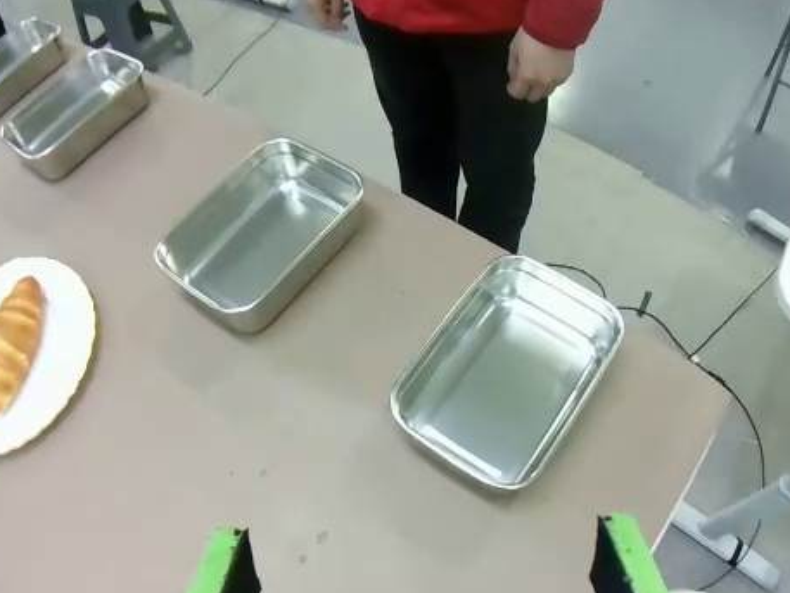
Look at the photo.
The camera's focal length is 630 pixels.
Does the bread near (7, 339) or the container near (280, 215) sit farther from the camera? I'd go with the container.
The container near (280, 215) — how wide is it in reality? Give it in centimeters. Somewhere near 18.7 cm.
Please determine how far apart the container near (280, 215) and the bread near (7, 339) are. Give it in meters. About 0.302 m.
